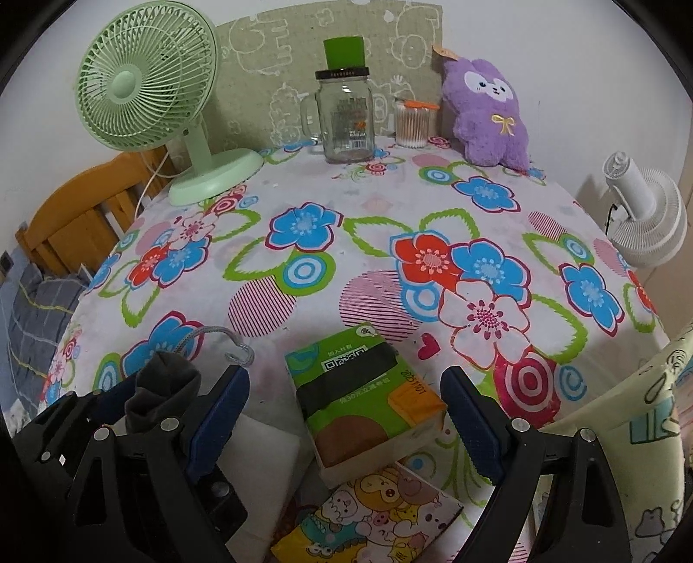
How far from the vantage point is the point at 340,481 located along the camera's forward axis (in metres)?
0.089

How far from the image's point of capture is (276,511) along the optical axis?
0.303 ft

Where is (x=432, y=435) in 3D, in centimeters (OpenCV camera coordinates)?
(3.8, 6.0, 9.9)

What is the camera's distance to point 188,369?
0.116m

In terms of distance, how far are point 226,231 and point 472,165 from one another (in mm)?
344

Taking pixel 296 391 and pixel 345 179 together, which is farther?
pixel 345 179

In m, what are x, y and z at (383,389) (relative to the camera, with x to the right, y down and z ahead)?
(0.016, 0.038, 0.104)

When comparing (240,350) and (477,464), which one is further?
(240,350)

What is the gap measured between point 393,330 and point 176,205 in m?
0.370

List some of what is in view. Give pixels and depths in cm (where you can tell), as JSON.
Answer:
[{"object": "cartoon-print pack", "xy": [377, 516], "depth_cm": 8.0}, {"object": "green tissue pack", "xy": [368, 394], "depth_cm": 10.4}, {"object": "white fan", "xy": [650, 217]}]

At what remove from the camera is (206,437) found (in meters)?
0.069

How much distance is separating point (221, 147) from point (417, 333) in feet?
1.660

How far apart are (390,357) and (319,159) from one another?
1.126 feet

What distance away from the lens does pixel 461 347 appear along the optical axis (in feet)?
0.501

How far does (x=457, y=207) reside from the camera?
0.251m

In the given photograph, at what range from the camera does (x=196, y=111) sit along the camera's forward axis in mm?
227

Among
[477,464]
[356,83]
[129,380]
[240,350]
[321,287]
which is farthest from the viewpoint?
[356,83]

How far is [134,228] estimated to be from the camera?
0.318 meters
